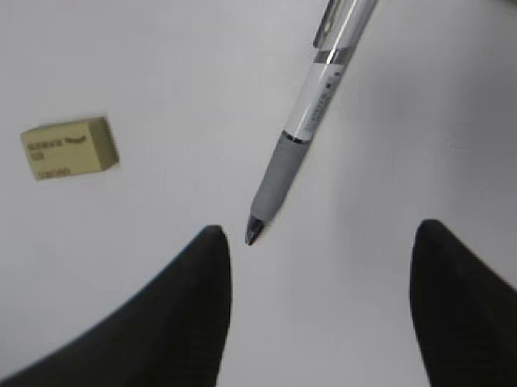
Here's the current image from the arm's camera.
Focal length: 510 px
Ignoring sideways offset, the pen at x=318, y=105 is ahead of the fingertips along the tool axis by 8.8 cm.
